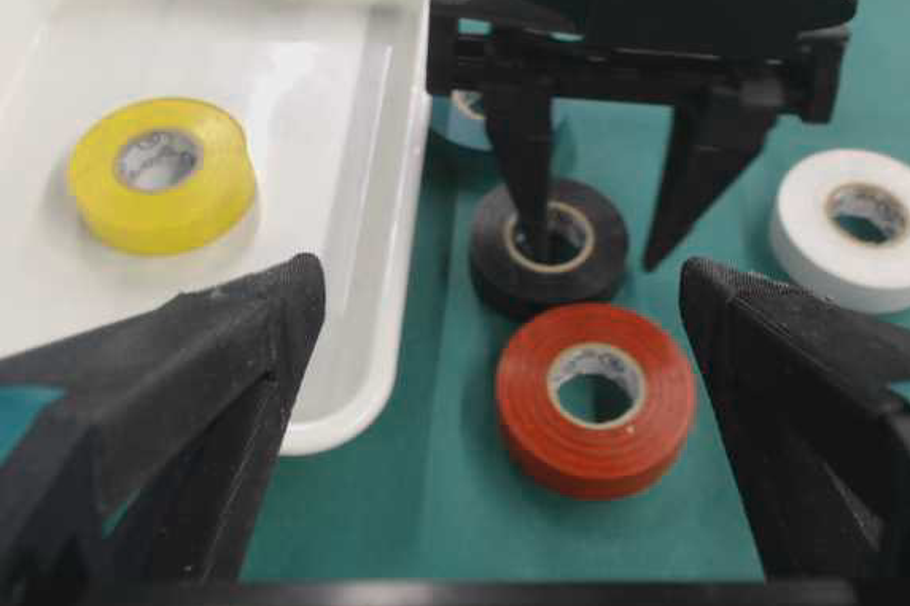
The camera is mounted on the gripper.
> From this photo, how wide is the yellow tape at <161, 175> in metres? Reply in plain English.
0.071 metres wide.
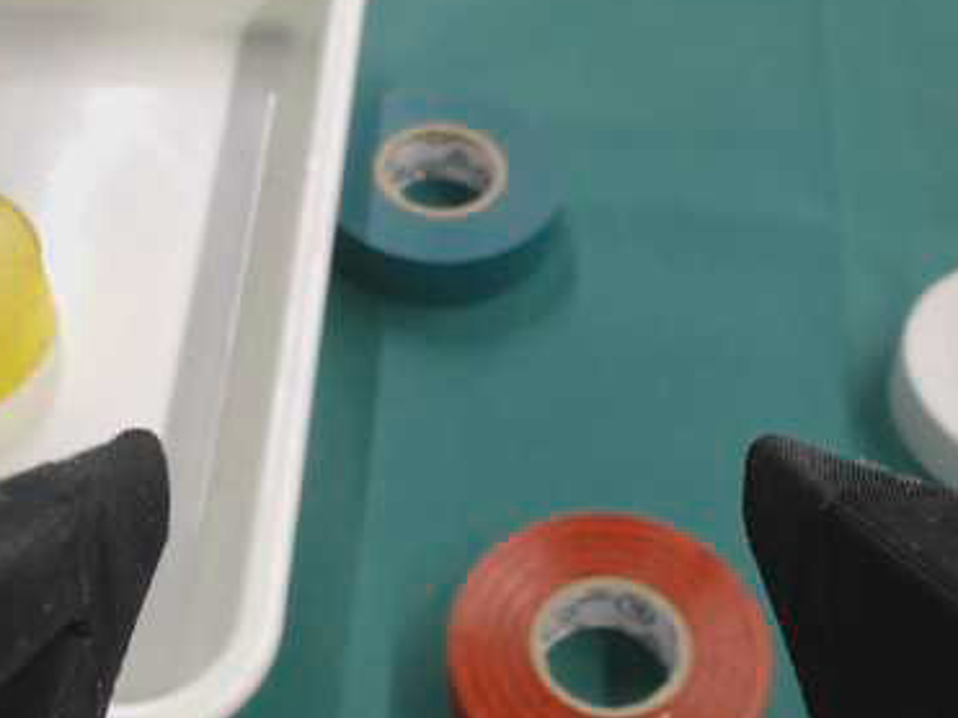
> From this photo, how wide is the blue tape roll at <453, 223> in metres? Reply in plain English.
0.053 metres wide.
